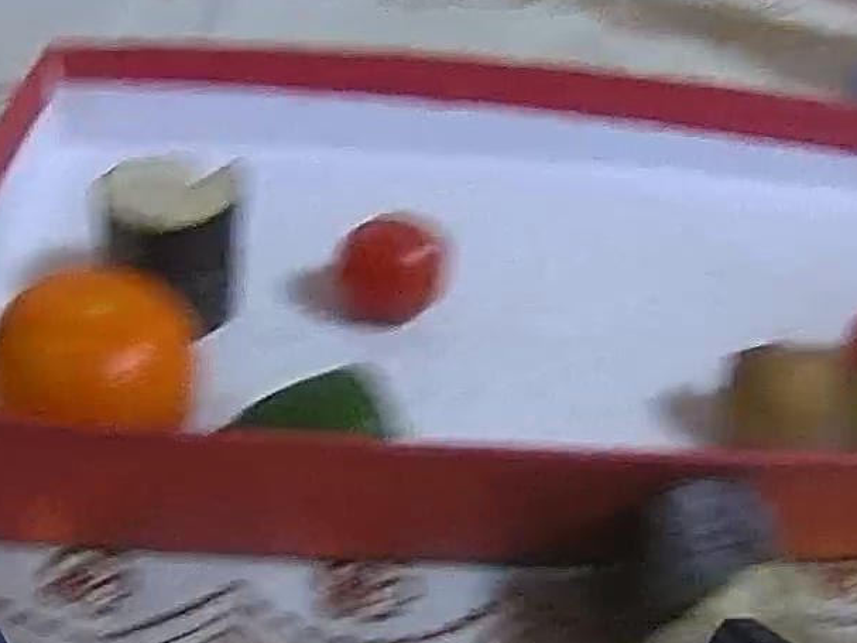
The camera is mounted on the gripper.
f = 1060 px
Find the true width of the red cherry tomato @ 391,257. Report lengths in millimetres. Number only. 26
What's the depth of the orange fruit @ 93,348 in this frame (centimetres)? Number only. 18.9
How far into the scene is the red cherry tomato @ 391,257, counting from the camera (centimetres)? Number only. 24.7
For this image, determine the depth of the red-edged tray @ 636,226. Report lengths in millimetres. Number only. 314
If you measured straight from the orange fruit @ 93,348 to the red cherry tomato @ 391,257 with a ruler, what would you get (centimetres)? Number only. 8.4
